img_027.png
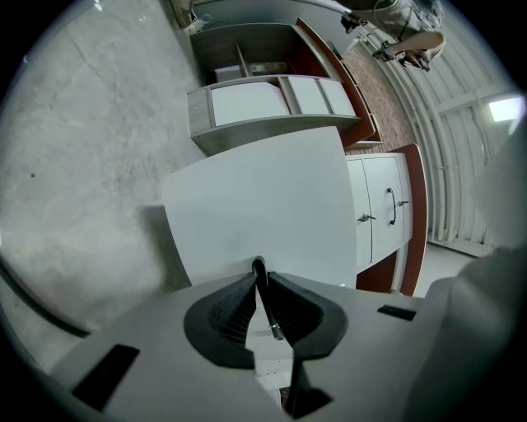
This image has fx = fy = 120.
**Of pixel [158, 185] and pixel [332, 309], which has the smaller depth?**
pixel [332, 309]

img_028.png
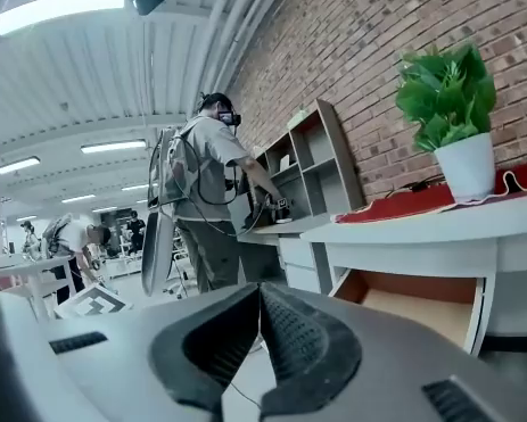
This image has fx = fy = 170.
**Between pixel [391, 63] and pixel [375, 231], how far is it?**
33 inches

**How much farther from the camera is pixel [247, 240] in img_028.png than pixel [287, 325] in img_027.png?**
43 inches

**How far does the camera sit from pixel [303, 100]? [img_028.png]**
40 inches

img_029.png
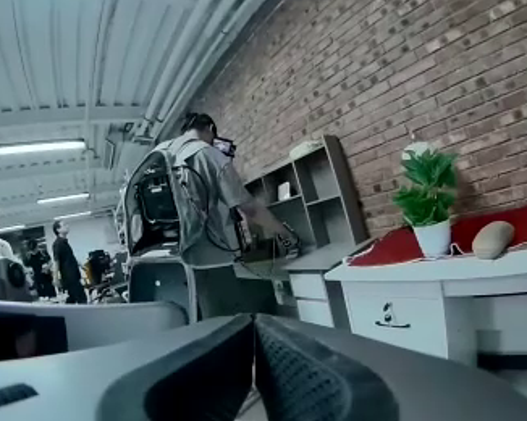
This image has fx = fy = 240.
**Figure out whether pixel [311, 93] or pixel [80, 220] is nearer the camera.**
pixel [311, 93]

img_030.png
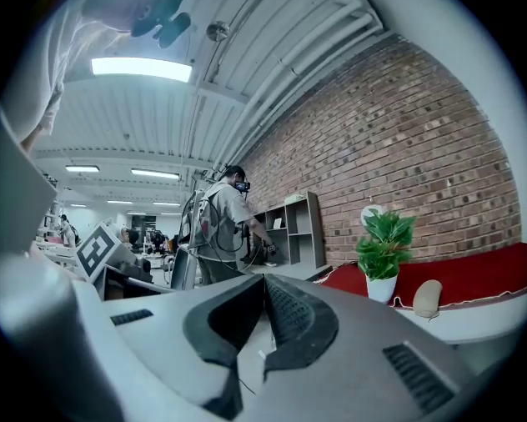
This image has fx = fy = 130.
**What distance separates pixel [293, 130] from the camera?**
50 inches

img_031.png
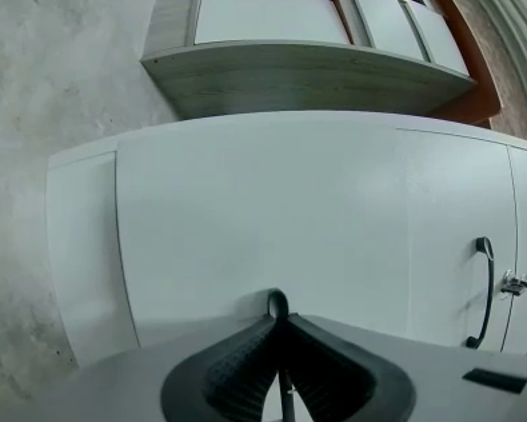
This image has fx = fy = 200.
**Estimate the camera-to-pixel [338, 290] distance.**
5 inches

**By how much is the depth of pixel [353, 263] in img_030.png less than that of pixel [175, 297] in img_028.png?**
49 inches

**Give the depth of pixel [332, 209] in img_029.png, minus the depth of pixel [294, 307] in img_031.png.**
52 inches

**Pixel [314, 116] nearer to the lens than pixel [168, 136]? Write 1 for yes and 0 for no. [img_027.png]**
0

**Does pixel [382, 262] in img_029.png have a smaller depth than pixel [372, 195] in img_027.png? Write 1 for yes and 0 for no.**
0

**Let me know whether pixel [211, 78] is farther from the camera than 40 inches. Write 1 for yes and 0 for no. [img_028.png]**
1

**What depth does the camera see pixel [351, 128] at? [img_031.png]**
5 inches

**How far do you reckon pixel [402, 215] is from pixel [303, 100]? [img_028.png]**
41 inches

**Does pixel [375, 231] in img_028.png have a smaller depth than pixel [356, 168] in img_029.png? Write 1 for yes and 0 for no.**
1

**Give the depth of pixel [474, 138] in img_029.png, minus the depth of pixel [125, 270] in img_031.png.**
27 inches

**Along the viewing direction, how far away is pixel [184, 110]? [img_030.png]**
59 inches

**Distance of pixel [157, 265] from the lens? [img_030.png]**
124 inches

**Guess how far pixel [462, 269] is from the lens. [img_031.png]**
5 inches

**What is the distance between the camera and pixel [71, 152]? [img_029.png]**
132 inches

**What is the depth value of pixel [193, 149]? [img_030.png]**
96 inches

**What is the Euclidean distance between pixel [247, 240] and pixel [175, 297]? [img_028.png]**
60 inches

